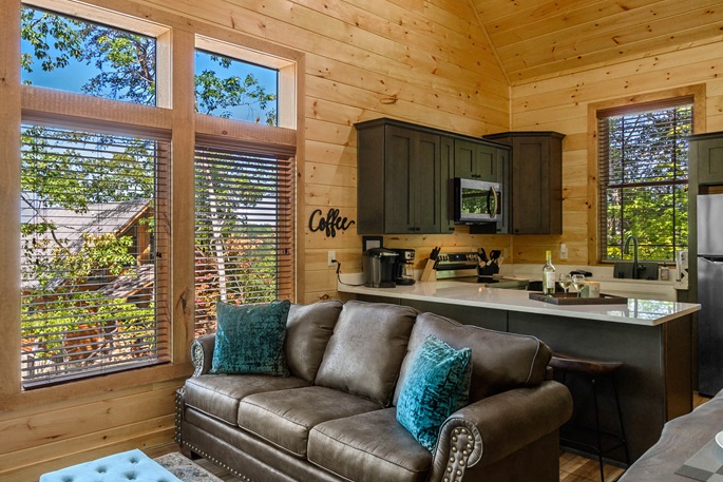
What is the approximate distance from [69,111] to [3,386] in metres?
1.60

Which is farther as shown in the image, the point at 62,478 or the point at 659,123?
the point at 659,123

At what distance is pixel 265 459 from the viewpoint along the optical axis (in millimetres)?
2767

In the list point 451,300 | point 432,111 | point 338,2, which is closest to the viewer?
point 451,300

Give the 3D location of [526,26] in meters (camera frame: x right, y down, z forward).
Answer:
(1.74, -2.30, 6.14)

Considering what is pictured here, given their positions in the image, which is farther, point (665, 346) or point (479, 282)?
point (479, 282)

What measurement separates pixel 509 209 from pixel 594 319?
2.89 metres

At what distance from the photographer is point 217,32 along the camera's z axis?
3.87 m

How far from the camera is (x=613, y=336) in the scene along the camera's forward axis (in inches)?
136

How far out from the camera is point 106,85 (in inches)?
134

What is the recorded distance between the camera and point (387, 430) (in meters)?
2.46

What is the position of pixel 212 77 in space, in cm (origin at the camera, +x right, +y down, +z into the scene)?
(-110, -120, 399)

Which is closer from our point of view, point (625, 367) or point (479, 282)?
point (625, 367)

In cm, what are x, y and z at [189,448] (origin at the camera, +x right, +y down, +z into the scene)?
(-108, 129, 337)

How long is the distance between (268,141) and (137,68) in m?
1.07

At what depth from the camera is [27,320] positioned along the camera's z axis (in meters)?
3.01

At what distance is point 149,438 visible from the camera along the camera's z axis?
3512 mm

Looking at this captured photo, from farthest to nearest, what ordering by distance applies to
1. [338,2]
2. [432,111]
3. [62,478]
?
[432,111], [338,2], [62,478]

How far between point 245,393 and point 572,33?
16.5 feet

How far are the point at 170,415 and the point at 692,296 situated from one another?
442 cm

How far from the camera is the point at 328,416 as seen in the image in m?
2.66

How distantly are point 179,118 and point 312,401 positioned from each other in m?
2.08

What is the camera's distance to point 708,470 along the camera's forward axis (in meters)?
1.24
